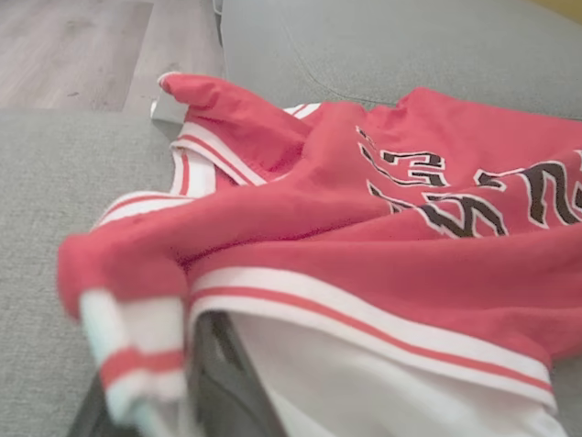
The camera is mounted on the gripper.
Compare the depth of the spot at (49, 343) and the spot at (246, 238). Which is farther?
Answer:
the spot at (49, 343)
Compare the depth of the spot at (27, 194) and the spot at (532, 254). Which is farther?
Answer:
the spot at (27, 194)
Compare the depth of the spot at (382, 403) and the spot at (38, 193). Which is farther?
Answer:
the spot at (38, 193)
What depth would a depth sensor at the camera report for the spot at (389, 261)?
Answer:
about 132 millimeters
